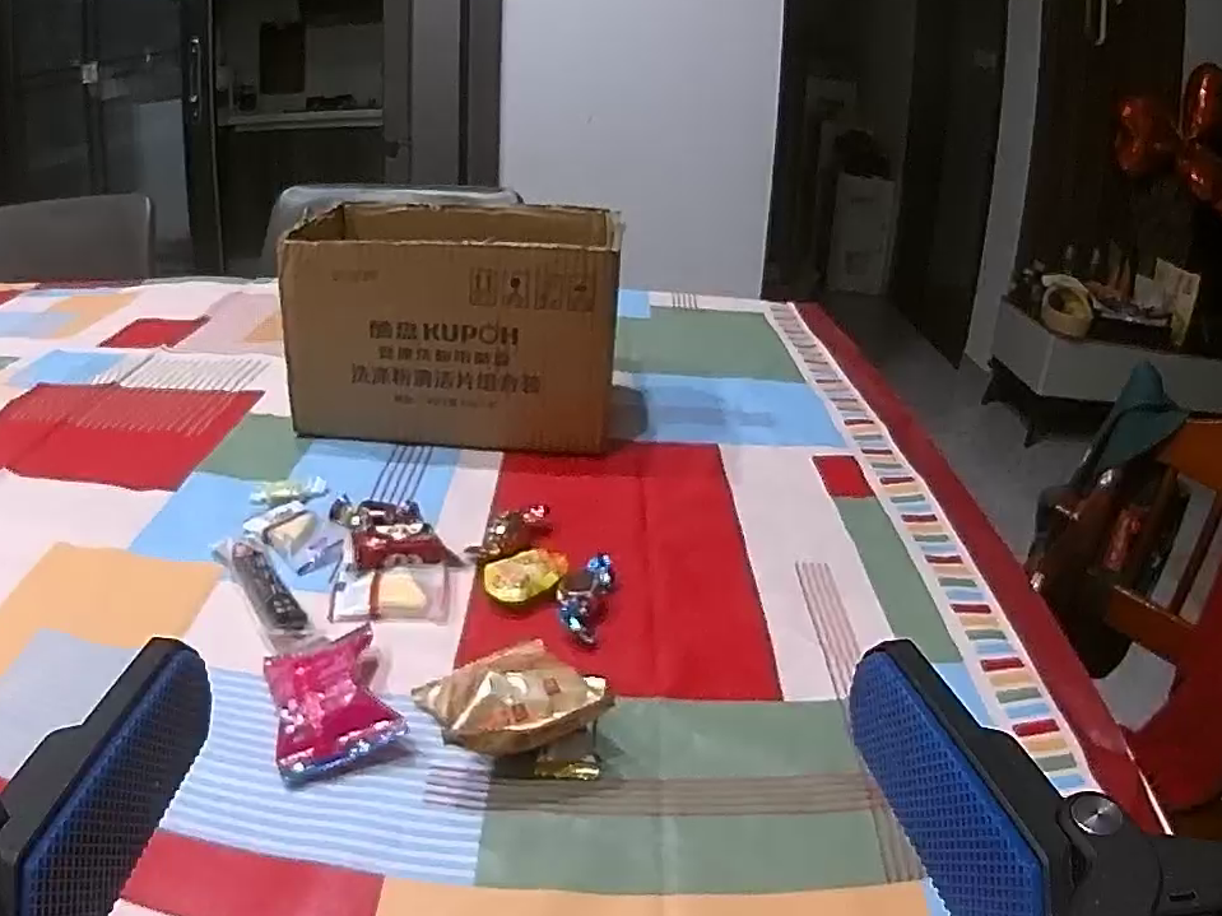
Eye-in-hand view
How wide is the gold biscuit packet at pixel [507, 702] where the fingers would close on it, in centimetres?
Approximately 6.0 centimeters.
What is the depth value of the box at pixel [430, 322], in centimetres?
Approximately 52.5 centimeters.
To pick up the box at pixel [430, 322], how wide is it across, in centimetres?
Approximately 23.2 centimeters.
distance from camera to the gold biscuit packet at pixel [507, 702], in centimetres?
Approximately 29.7 centimeters.
